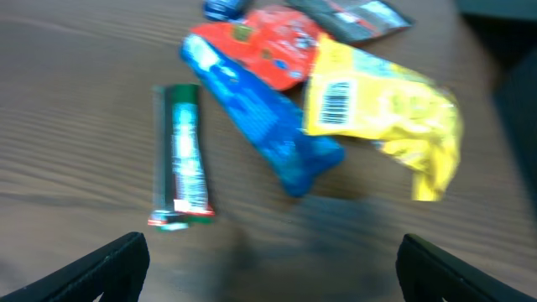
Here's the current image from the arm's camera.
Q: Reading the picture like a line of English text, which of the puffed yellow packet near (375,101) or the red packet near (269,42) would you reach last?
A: the puffed yellow packet
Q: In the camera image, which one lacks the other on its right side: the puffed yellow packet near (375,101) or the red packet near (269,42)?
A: the puffed yellow packet
